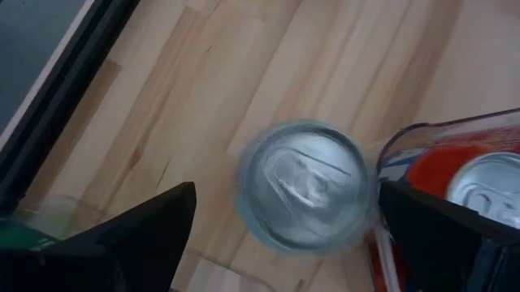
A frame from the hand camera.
Must the end effector translate rightward to align with the silver-grey can @ (x=484, y=186)? (Y/N)
Y
